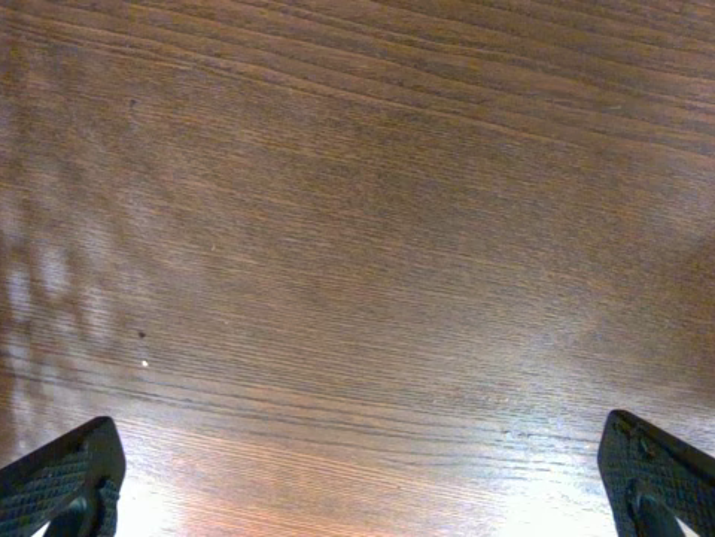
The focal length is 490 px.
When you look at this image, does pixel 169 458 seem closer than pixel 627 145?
No

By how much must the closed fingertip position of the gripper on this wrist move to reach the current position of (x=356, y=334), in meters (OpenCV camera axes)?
(-0.001, -0.003, 0.128)

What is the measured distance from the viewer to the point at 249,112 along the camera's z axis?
0.624ft

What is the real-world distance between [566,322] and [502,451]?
0.076 m

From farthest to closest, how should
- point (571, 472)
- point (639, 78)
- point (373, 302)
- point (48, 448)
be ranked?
point (571, 472)
point (373, 302)
point (639, 78)
point (48, 448)

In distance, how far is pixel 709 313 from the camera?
205 mm

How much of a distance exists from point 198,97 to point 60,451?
0.148 m

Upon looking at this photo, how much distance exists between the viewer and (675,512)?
0.073m

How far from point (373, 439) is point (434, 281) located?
0.300 ft

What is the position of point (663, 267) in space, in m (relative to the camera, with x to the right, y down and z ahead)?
(0.128, 0.000, 0.199)

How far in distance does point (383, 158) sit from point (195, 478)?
0.654ft

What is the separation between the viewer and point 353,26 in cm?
17.6

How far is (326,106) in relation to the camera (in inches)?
7.36

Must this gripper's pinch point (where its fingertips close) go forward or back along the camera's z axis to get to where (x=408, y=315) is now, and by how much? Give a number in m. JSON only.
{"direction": "forward", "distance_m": 0.122}

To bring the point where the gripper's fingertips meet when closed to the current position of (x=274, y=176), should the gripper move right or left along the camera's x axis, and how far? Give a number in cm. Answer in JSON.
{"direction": "left", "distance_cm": 3.4}

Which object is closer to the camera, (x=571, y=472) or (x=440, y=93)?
(x=440, y=93)

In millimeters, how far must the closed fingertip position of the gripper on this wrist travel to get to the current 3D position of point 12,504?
56

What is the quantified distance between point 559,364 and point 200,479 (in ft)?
0.647

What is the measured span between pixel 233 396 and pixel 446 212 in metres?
0.138

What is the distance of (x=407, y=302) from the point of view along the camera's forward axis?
0.704 ft

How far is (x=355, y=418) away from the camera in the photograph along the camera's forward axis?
0.789ft

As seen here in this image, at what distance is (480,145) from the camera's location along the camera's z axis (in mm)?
188

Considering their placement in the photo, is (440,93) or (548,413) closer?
(440,93)

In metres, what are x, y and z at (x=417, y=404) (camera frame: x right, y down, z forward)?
(0.029, 0.066, 0.235)

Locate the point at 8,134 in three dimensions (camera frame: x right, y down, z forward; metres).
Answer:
(-0.145, -0.055, 0.201)

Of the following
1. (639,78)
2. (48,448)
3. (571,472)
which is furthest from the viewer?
(571,472)

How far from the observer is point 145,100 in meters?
0.191
